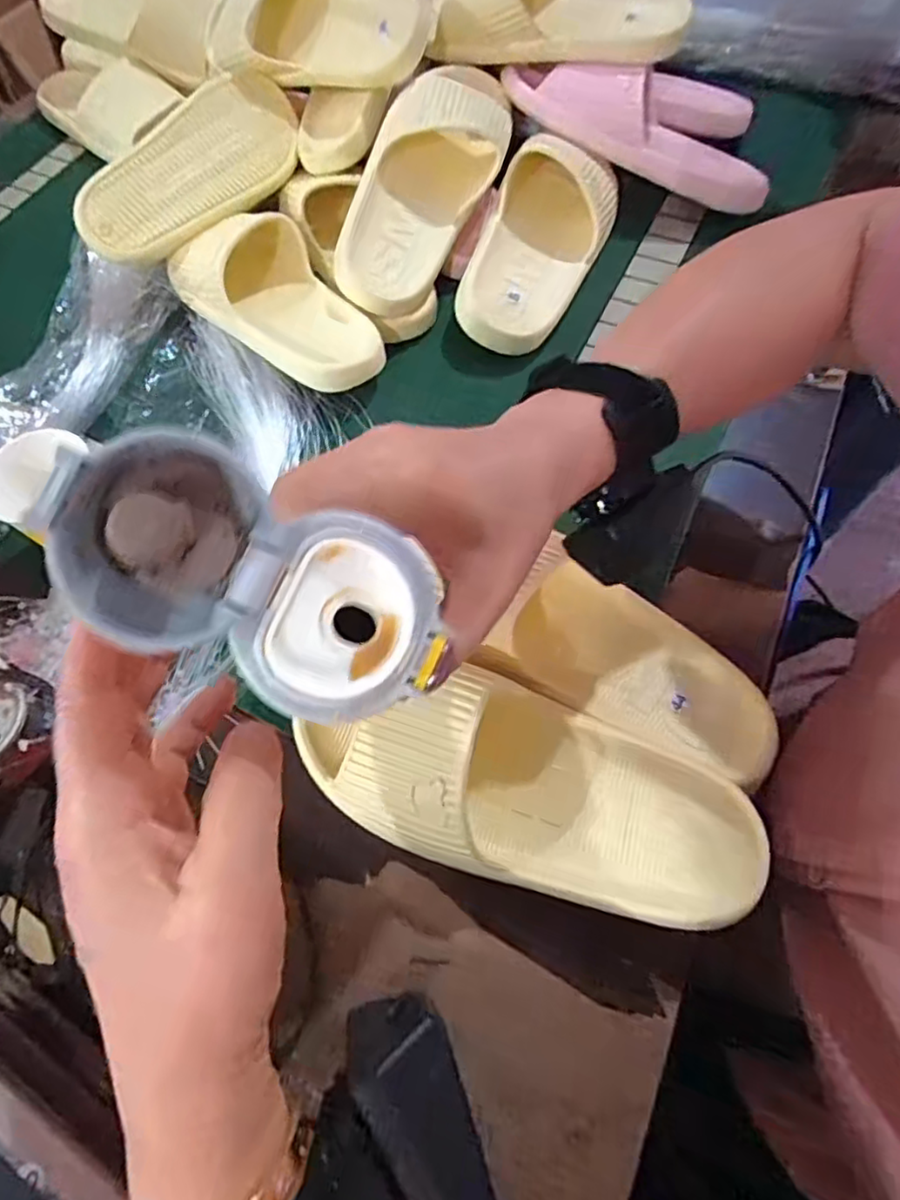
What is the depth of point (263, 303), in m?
0.516
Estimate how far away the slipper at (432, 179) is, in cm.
55.7
